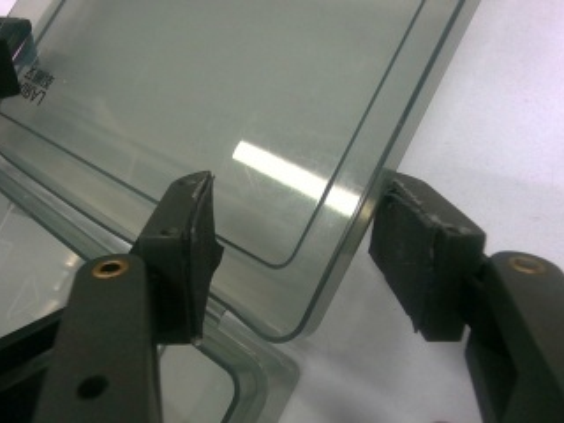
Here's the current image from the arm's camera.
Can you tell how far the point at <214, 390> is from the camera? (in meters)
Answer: 0.120 m
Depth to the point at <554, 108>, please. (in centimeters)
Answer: 10.6 cm
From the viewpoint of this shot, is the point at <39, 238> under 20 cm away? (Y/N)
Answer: Y
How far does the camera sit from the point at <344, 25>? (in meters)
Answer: 0.134 m
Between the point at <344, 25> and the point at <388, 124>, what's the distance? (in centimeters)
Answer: 4.3 cm
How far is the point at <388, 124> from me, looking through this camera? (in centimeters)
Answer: 11.7 cm
